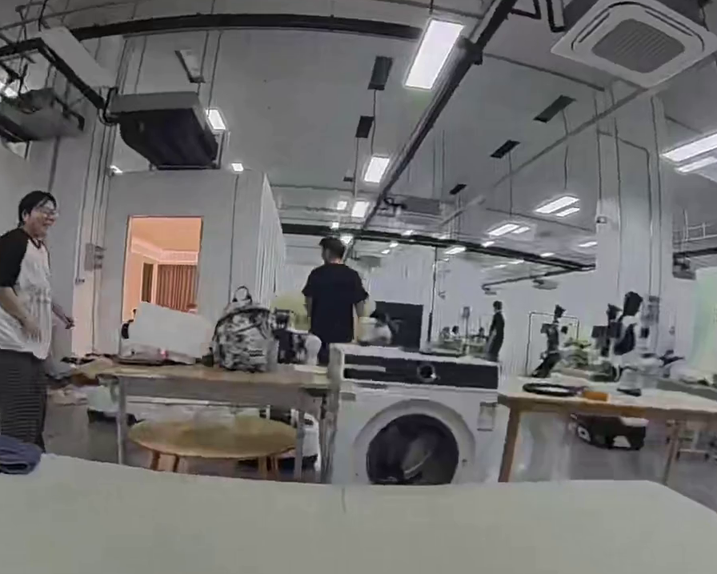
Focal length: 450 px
Please report the distance between the lens and the spot at pixel x=607, y=243. I need it in m. Return JSON. -> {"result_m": 6.64}
Depth-wise, which is further back, the spot at pixel x=221, y=453 or the spot at pixel x=642, y=477? Return JSON. -> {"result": "spot at pixel x=642, y=477"}
Looking at this photo, what's the depth of the spot at pixel x=187, y=451? I need it in m. Return JSON. -> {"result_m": 1.54}
In this picture, how far from the camera is the spot at pixel x=620, y=397? I need it in m. Return JSON. -> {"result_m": 1.83}
If I'm looking through this camera, how far away is the spot at pixel x=470, y=132? I need it in m. Return JSON. -> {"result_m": 8.93}
